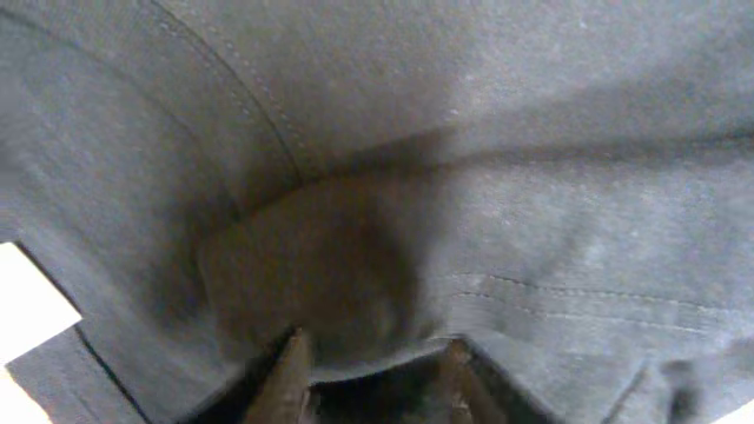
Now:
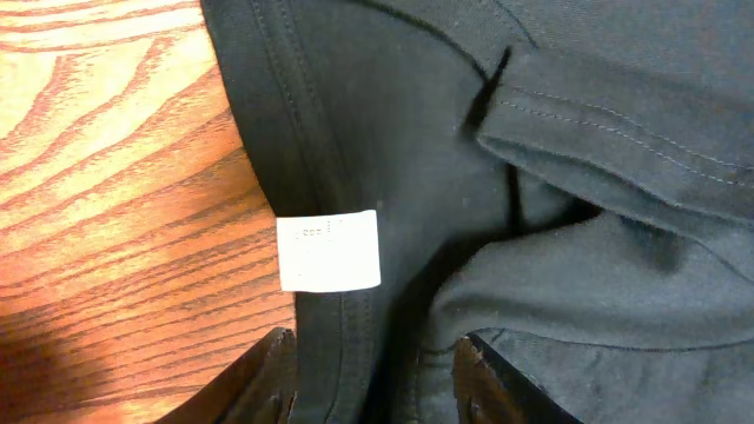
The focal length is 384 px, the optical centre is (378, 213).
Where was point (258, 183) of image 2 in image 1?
out of view
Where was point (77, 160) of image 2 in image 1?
out of view
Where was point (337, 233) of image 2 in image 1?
out of view
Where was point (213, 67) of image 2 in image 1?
out of view
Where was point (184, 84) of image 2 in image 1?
out of view
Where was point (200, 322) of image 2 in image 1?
out of view
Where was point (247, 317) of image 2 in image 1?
out of view
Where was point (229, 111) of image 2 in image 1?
out of view
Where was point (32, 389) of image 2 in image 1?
out of view
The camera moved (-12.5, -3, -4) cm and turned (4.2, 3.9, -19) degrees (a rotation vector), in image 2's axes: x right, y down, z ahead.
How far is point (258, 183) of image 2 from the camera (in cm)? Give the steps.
Same point in image 1: out of view, so can't triangulate
Depth by eye ≈ 13.1 cm
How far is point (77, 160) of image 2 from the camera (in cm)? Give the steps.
Same point in image 1: out of view, so can't triangulate
Depth by eye ≈ 12.7 cm
